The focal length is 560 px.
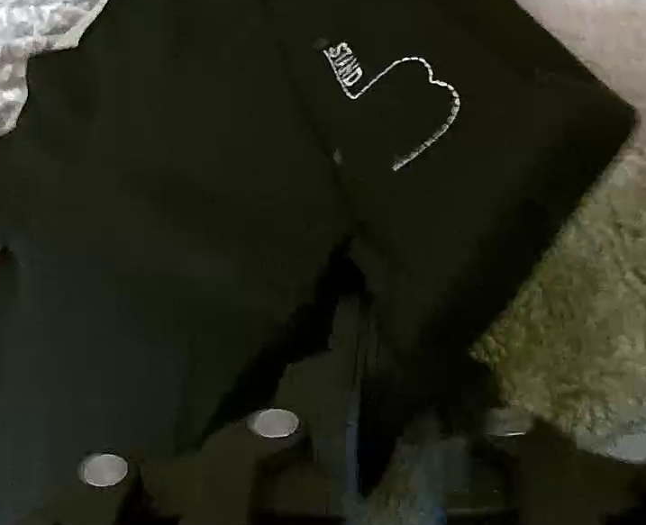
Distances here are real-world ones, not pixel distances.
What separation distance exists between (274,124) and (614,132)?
4.00 inches

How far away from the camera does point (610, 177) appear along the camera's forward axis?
105mm

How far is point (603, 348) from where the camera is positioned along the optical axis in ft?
0.316

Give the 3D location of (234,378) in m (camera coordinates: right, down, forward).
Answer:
(-0.024, 0.031, 0.144)

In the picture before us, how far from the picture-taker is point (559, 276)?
10.8cm

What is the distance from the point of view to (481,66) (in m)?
0.121

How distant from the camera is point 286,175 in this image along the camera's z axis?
155 mm

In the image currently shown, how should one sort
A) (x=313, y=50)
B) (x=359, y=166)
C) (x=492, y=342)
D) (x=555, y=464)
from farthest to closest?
(x=313, y=50) > (x=359, y=166) > (x=492, y=342) > (x=555, y=464)

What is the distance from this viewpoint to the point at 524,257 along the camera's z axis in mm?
107

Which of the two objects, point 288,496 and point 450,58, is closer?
point 288,496

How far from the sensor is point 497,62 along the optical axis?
4.68 inches

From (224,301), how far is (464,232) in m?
0.074

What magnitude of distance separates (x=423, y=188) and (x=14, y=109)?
58.9cm

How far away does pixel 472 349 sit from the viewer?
11.6 centimetres

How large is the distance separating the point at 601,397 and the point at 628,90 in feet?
0.214

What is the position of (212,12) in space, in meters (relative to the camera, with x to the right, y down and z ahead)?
(-0.052, -0.110, 0.227)

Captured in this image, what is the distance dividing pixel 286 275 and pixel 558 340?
0.069m

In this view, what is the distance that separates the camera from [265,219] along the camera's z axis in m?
0.154

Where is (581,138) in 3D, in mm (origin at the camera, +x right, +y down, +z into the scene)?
(52, -24, 101)

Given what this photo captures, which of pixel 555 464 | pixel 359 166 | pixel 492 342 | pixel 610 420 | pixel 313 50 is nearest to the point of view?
pixel 555 464

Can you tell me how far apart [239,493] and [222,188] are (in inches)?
4.59

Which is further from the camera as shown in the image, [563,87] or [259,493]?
[563,87]

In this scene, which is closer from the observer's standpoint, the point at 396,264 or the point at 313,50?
the point at 396,264
